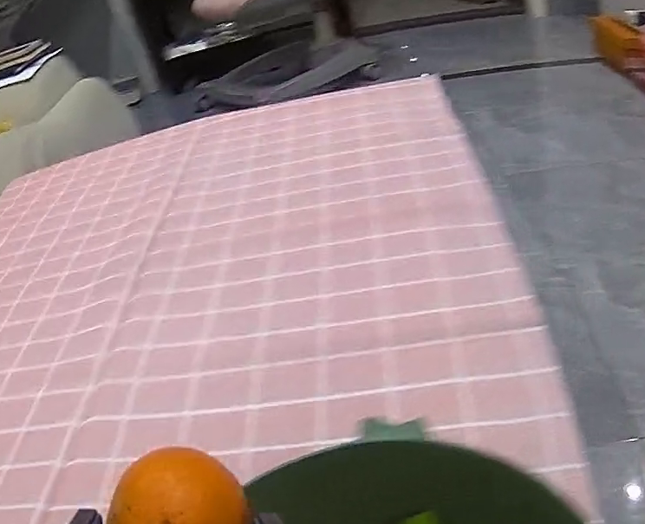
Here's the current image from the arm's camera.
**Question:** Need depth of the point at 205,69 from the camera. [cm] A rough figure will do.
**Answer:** 261 cm

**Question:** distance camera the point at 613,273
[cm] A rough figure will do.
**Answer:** 111 cm

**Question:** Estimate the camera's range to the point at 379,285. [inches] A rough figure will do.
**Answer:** 20 in

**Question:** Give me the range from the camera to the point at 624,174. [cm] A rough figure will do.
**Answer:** 139 cm

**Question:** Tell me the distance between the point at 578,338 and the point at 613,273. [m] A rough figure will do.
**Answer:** 0.19 m

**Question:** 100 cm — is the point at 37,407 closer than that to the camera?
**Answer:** Yep

